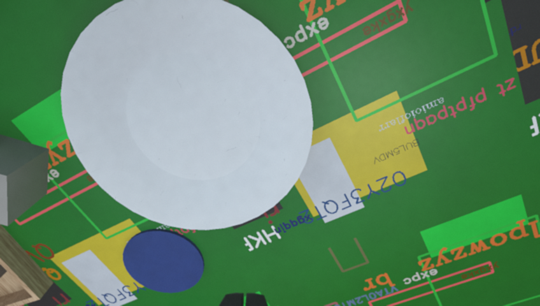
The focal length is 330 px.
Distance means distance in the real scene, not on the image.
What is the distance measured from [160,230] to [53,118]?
0.150m

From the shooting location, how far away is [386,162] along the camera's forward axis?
0.311m

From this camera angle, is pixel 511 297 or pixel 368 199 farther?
pixel 511 297

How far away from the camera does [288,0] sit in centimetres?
25.5

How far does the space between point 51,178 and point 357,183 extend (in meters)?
0.308

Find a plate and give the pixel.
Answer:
(186, 111)

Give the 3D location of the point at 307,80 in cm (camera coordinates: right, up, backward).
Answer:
(3.2, 6.2, -28.1)

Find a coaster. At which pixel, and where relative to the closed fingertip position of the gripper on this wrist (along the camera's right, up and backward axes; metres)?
[163,261], offset (-0.111, -0.069, -0.249)

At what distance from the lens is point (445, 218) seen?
1.104 feet

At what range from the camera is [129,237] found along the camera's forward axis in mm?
361

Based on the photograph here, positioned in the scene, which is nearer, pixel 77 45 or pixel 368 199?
pixel 77 45

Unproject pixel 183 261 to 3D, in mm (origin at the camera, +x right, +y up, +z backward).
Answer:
(-97, -122, -368)

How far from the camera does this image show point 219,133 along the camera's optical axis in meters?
0.300

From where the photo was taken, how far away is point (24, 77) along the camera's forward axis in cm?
28.8

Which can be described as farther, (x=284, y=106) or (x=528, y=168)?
(x=528, y=168)

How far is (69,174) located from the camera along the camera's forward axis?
0.330 metres

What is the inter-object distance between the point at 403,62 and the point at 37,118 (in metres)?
0.331

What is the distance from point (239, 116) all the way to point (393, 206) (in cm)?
18.0

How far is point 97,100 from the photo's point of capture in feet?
0.924
